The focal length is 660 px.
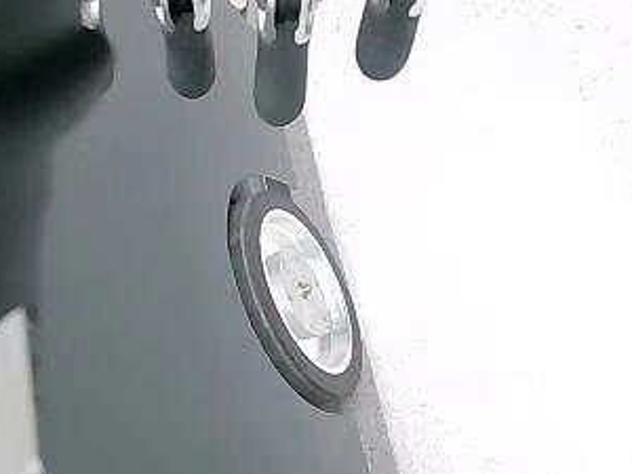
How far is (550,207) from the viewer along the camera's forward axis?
647mm

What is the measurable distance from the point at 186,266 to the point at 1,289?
35.5 centimetres

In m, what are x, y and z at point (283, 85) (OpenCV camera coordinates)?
(-0.009, -0.043, 0.188)

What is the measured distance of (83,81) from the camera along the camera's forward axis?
0.206 feet

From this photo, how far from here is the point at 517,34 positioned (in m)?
0.727

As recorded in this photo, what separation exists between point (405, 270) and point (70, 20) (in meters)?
0.642

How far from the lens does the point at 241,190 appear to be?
573 millimetres

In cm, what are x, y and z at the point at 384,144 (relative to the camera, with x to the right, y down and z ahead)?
(7.2, -10.2, 75.5)

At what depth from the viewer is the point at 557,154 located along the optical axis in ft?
2.172

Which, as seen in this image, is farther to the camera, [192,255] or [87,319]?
[192,255]

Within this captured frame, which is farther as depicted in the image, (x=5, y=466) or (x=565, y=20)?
(x=565, y=20)

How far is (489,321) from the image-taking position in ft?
2.080

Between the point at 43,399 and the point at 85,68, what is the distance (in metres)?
0.228

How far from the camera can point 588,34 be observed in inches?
27.19

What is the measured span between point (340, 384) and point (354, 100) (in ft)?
1.184

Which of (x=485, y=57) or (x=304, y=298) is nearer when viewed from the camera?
(x=304, y=298)

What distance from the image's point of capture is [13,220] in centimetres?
6.4

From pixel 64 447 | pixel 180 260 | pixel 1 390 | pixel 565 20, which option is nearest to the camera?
pixel 1 390

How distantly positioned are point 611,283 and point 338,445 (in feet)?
0.870

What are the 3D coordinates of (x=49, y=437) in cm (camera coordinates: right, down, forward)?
(-10.4, 7.9, 24.9)

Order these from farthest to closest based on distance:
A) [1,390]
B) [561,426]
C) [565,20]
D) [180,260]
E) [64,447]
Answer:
[565,20] > [561,426] > [180,260] > [64,447] > [1,390]

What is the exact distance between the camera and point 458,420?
615 millimetres

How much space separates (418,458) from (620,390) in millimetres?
168
